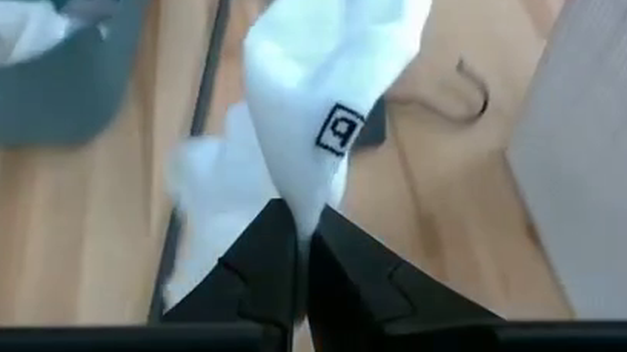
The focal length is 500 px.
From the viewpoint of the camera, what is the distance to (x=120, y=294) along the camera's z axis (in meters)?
0.33

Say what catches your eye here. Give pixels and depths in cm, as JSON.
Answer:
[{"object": "cloth", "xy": [315, 128], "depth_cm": 9.5}]

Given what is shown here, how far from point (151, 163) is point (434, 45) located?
0.852 feet

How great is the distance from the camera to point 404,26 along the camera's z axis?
0.10 metres

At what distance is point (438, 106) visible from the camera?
407 millimetres

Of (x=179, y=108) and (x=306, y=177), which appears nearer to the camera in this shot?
(x=306, y=177)

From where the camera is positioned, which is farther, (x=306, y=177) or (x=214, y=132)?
(x=214, y=132)

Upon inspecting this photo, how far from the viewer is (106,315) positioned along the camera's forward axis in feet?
1.06

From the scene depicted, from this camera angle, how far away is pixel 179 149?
1.265ft

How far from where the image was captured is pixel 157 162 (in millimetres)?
381

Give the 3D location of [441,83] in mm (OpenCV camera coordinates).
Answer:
(104, -76, 418)

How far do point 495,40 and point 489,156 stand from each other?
4.61 inches

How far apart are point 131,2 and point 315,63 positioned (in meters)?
0.36

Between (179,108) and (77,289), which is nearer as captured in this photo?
(77,289)

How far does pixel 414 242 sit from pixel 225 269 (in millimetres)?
294

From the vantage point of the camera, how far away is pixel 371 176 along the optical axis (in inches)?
14.89

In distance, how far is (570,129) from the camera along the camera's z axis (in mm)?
290

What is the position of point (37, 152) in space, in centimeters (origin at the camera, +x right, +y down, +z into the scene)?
(-22.4, -1.8, 38.3)
